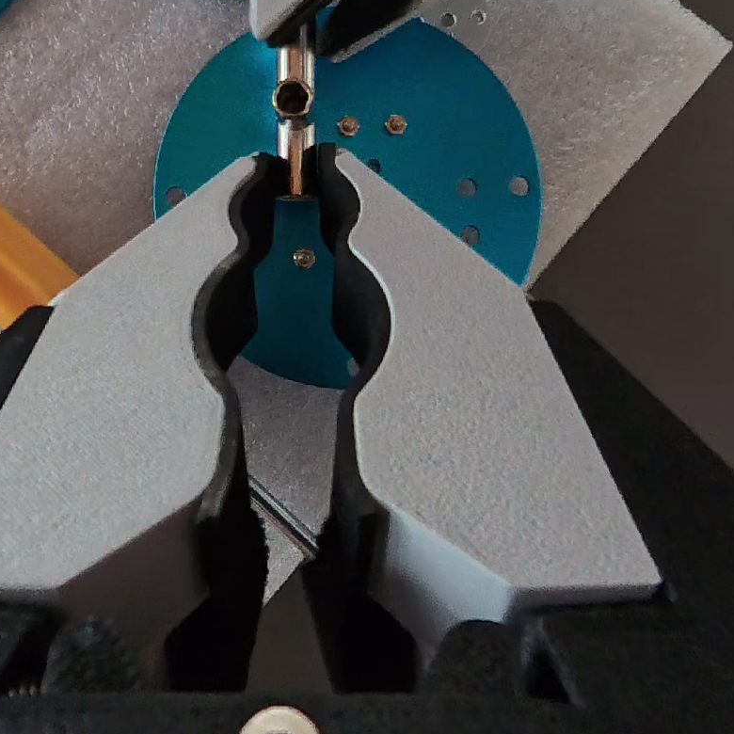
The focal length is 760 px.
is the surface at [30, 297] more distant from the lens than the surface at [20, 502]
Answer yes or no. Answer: Yes
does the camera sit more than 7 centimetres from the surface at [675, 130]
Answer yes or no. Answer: Yes
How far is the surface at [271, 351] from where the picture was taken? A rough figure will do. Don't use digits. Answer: Fifteen centimetres
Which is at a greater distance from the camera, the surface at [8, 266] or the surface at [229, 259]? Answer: The surface at [8, 266]
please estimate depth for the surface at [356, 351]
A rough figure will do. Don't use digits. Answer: Eleven centimetres
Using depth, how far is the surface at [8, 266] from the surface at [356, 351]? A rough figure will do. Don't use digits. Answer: Seven centimetres
